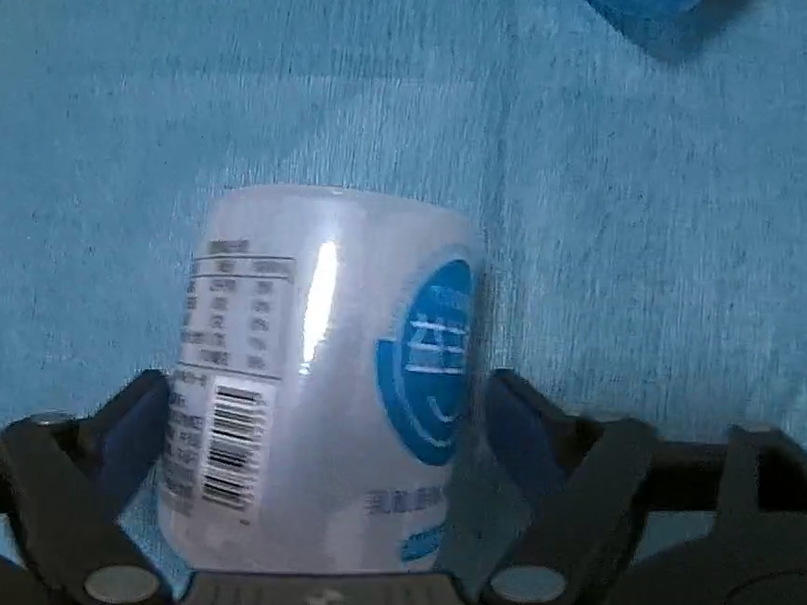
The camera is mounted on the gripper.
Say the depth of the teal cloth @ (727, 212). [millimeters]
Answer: In camera coordinates, the teal cloth @ (727, 212) has a depth of 164 millimeters.
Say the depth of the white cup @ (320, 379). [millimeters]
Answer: In camera coordinates, the white cup @ (320, 379) has a depth of 114 millimeters.
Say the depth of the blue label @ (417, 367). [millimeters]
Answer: In camera coordinates, the blue label @ (417, 367) has a depth of 117 millimeters.
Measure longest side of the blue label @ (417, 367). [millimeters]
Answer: Measured end to end, the blue label @ (417, 367) is approximately 32 millimeters.
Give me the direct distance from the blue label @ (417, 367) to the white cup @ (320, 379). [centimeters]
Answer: The distance from the blue label @ (417, 367) to the white cup @ (320, 379) is 1.7 centimeters.
